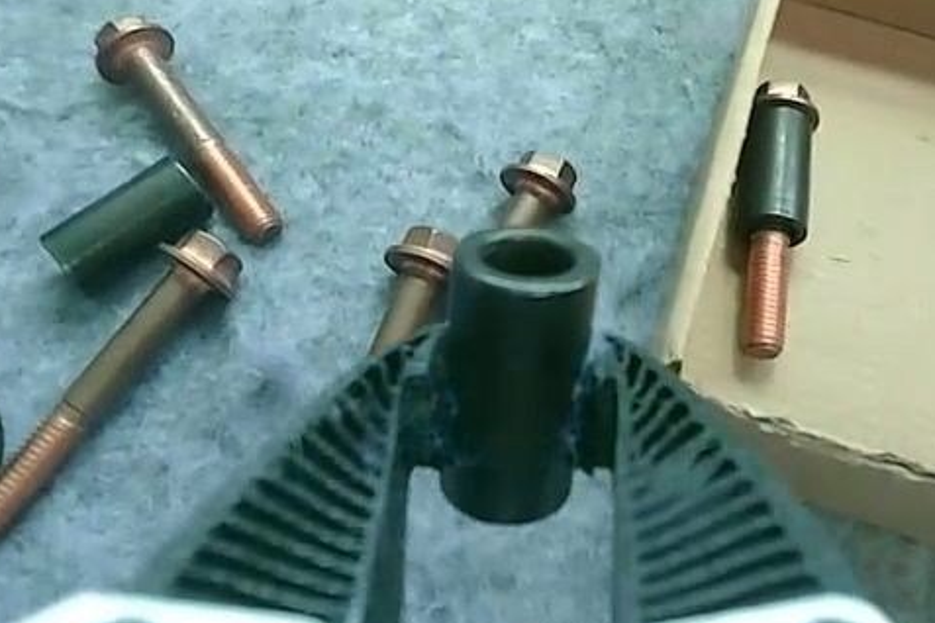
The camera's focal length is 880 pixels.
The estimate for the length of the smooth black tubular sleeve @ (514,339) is 3.7 cm.
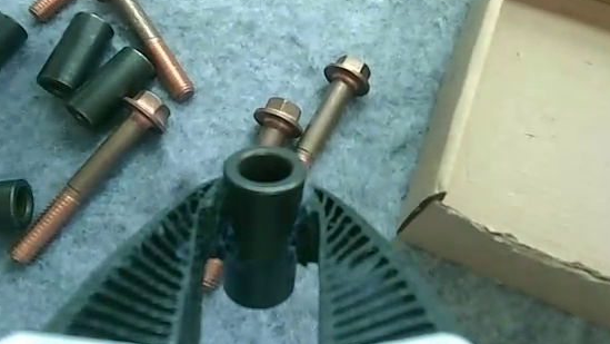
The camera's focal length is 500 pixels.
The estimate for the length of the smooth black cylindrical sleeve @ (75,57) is 3.7 cm.
